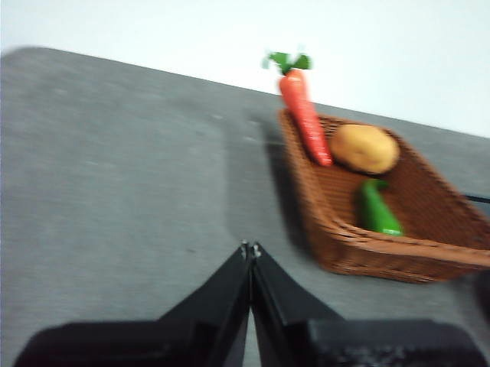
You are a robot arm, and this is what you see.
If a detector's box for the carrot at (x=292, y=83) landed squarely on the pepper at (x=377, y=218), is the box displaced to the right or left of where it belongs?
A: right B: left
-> A
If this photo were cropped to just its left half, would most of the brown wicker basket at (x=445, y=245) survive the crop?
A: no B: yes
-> A
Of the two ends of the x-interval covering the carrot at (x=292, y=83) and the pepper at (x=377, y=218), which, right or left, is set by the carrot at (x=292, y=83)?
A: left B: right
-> A
